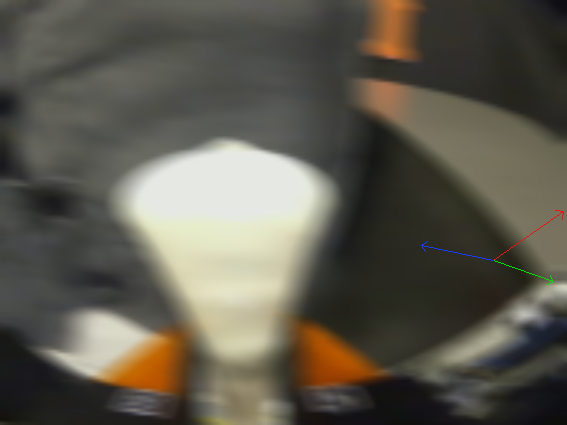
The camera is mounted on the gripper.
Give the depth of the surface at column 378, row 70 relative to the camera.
823 mm
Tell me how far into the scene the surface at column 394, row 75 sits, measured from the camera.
846 mm
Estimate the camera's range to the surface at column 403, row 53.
780 mm
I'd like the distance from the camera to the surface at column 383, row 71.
831 mm
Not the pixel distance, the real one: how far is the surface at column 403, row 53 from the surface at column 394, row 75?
122 mm
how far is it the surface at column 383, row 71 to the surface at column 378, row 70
25 mm
